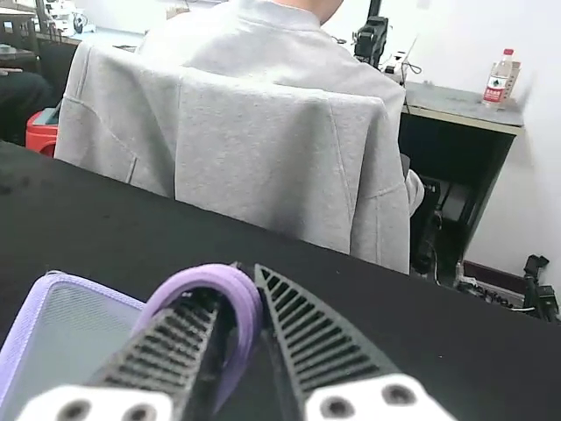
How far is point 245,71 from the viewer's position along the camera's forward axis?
53.9 centimetres

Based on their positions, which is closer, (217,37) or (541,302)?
(217,37)

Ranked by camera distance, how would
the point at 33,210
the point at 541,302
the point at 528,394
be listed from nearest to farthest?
the point at 528,394
the point at 33,210
the point at 541,302

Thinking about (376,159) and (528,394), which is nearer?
(528,394)

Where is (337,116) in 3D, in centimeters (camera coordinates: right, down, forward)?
(6.0, -11.5, 48.0)

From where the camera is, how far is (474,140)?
1437mm

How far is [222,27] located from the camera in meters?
0.563

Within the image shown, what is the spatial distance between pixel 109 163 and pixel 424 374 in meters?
0.511

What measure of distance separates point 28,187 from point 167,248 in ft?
0.765

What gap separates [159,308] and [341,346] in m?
0.052

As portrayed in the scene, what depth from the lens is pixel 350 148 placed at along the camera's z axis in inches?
19.61

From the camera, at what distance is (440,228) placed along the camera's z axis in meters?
1.649

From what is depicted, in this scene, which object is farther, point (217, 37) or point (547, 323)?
point (217, 37)

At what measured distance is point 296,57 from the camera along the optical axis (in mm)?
541

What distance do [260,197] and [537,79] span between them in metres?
1.295

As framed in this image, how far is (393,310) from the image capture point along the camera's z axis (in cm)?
38.6

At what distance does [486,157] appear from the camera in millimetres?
1460

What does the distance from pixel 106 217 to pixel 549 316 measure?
1.319 m

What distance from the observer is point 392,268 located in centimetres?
56.8

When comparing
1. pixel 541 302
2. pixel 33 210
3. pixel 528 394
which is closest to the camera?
pixel 528 394

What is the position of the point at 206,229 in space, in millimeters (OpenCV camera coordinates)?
(-99, 22, 482)

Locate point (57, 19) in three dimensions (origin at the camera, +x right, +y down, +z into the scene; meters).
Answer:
(-1.142, -0.949, 1.958)

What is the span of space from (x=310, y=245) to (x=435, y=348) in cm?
18.3
